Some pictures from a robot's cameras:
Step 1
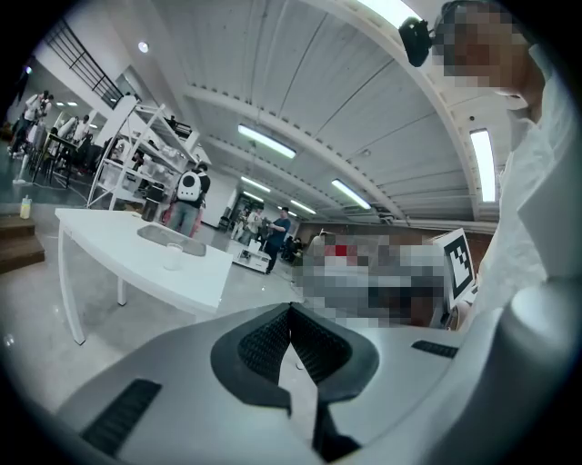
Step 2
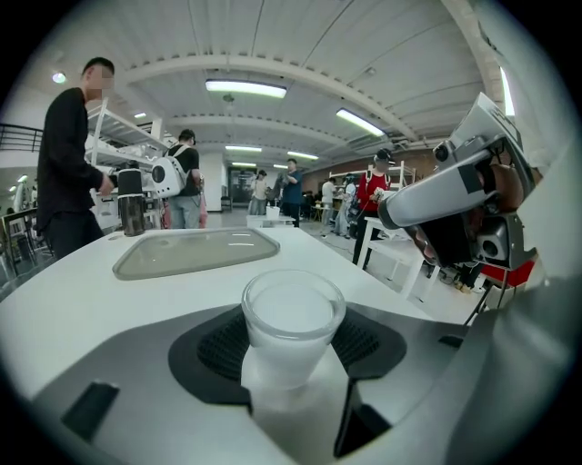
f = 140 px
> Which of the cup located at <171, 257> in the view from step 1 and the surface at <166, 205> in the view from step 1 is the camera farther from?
That's the surface at <166, 205> in the view from step 1.
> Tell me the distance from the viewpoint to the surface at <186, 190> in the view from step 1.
Around 1.69 meters.
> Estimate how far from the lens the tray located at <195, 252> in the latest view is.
0.27 meters.
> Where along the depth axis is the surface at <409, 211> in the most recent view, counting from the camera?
Somewhere near 0.08 meters.
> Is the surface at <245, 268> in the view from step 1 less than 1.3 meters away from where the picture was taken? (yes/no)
No
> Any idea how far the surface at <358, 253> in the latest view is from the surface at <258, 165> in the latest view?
Looks like 5.55 meters.
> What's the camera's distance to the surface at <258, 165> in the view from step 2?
It's roughly 5.58 meters from the lens.
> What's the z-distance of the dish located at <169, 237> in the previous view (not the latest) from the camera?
The depth is 0.63 meters.
